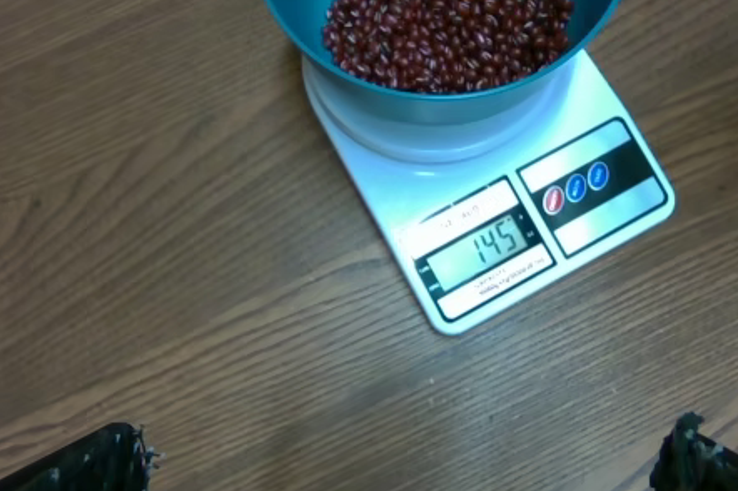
How far to go forward till I'm level with the scale at [383, 212]?
A) 95.5 centimeters
B) 44.3 centimeters
C) 20.6 centimeters
C)
Test item: indicate whether the scale at [383, 212] is located left or right of the gripper.
A) right
B) left
B)
